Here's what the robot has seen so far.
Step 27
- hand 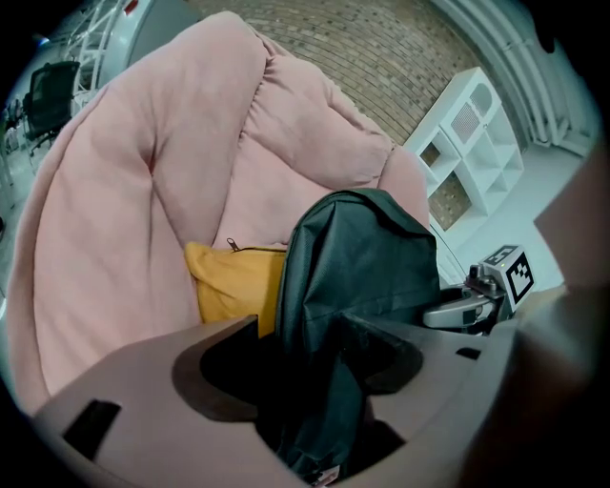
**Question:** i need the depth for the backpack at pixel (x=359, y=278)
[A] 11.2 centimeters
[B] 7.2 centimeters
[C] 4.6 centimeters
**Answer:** [A]

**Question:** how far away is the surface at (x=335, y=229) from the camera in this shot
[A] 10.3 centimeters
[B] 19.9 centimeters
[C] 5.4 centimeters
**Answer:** [A]

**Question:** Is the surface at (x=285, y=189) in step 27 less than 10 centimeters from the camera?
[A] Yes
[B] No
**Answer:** [B]

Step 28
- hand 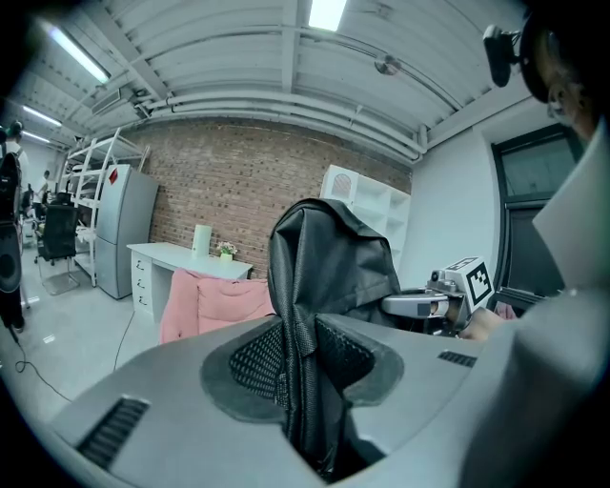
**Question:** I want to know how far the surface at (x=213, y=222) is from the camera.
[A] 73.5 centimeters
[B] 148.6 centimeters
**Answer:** [B]

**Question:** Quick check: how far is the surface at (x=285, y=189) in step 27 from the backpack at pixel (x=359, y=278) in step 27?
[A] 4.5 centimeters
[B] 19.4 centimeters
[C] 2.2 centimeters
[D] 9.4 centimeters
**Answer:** [B]

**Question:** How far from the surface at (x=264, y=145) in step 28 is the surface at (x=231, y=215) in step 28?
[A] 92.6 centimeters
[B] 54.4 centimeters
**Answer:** [A]

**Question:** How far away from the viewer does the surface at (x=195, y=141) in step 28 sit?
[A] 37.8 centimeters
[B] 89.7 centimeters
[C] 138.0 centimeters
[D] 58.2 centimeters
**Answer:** [C]

